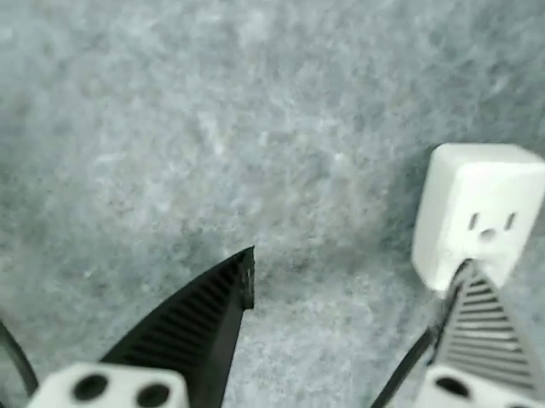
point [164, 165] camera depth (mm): 130
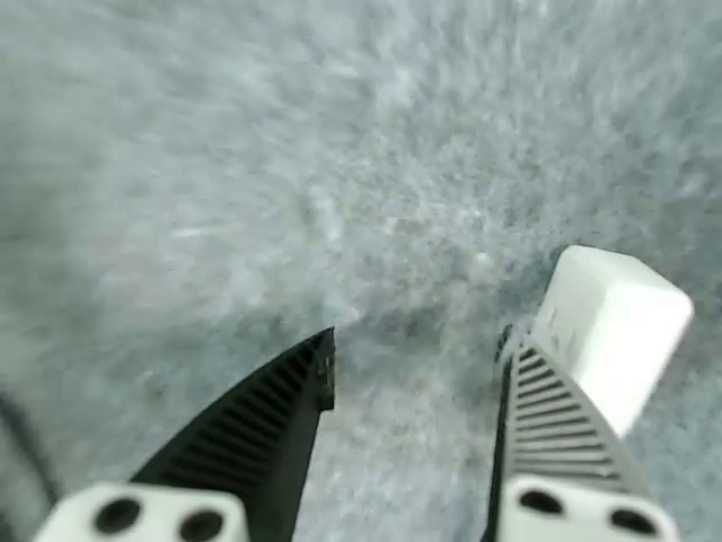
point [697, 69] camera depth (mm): 111
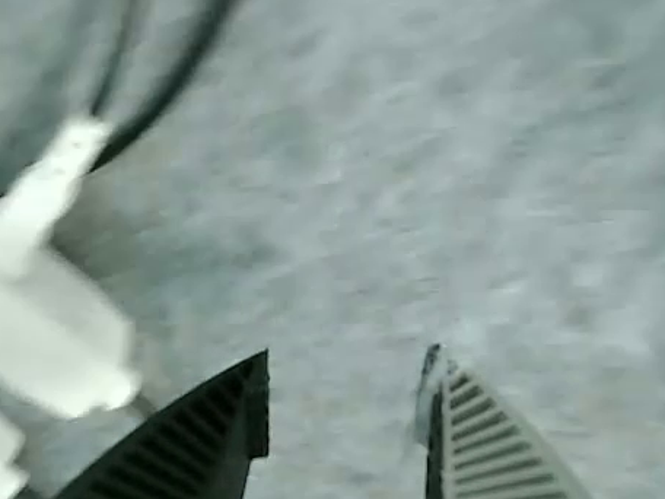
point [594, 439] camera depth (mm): 199
